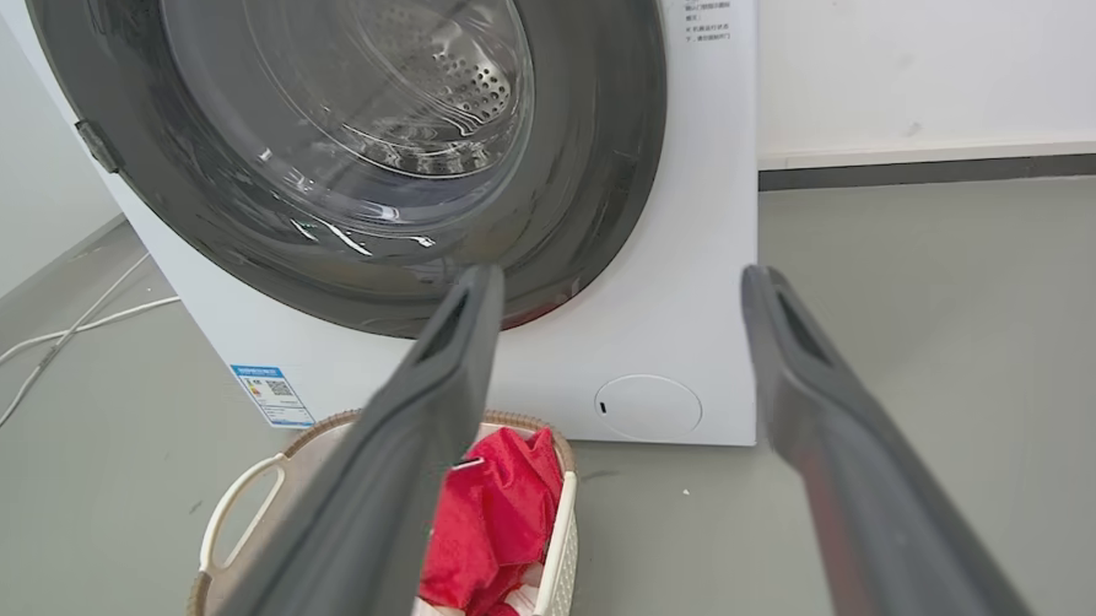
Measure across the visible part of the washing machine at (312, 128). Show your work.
Physical size ≈ 54.5 cm
Opposite edges: (69, 128), (754, 128)
Apparent size = 754 - 69 = 685 px
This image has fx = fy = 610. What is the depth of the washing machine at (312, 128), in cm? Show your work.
Distance from the camera = focal length × physical size / apparent size = 610 × 54.5 / 685 = 48.5 cm
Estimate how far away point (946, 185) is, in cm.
106.5
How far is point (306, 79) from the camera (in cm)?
53.0
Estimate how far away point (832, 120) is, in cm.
103.6
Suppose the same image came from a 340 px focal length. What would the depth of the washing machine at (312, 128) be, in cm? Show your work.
Distance from the camera = focal length × physical size / apparent size = 340 × 54.5 / 685 = 27.1 cm
